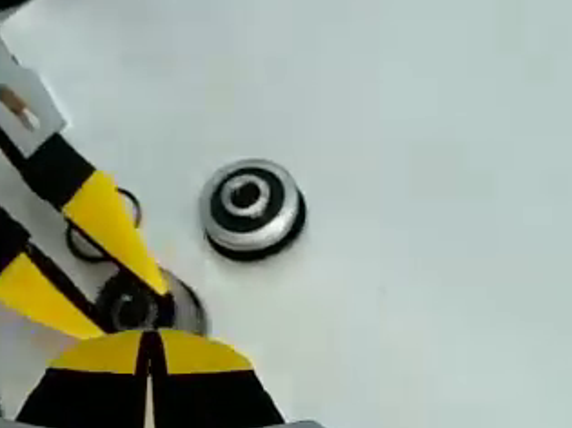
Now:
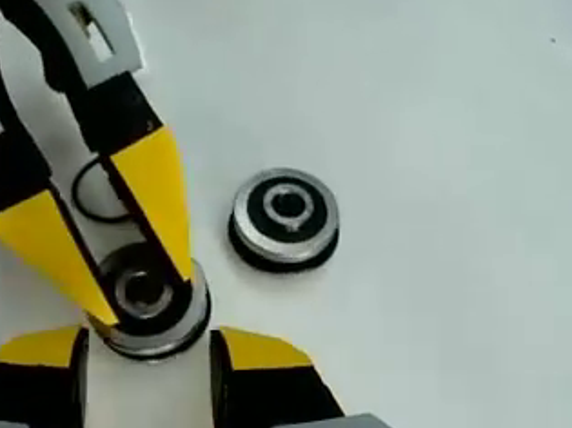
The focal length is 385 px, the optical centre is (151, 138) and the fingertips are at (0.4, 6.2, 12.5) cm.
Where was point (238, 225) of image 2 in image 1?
[209, 227]
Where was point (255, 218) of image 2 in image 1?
[220, 217]
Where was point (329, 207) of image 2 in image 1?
[286, 185]
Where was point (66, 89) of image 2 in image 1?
[14, 162]
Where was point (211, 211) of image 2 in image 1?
[184, 219]
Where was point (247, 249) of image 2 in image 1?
[221, 246]
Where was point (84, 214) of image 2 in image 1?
[80, 258]
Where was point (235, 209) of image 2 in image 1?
[202, 212]
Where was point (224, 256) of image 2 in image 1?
[205, 257]
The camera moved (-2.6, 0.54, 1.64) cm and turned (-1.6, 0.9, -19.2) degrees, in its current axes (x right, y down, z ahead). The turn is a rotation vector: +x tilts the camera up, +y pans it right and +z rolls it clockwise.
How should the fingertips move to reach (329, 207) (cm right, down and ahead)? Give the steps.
Same point in image 1: (286, 185)
Lens distortion: too large to triangulate
Estimated depth: about 13.4 cm
Right of the camera: about 6.8 cm
Down from the camera: about 2.6 cm
Offset = (right, down, depth) - fingertips = (6.8, 2.6, 13.4) - (0.4, 6.2, 12.5) = (6.4, -3.6, 0.9) cm
Between the fingers? no
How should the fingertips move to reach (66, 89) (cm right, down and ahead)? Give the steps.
Same point in image 1: (14, 162)
Lens distortion: small
With the camera's turn undone = (14, 162) rotated by (1.6, -0.9, 19.2) degrees = (9, 104)
Shift in x = 9 - 66 = -57 px
Pixels from centre = 9 - 151 = -142 px
Depth = (focal length * move right - pixels from centre * move ahead) / shift = (385 * (-2.6) - (-142) * 1.64) / (-57) = (-1001 - (-232.88)) / (-57) = -768.12 / (-57) = 13.5 cm
Right of the camera = (x - centre x) * depth / focal length = (66 - 151) * 13.5 / 385 = -3.0 cm
Down from the camera = (y - centre y) * depth / focal length = (89 - 138) * 13.5 / 385 = -1.7 cm
Offset = (right, down, depth) - fingertips = (-3.0, -1.7, 13.5) - (0.4, 6.2, 12.5) = (-3.4, -7.9, 1.0) cm
Between the fingers? no
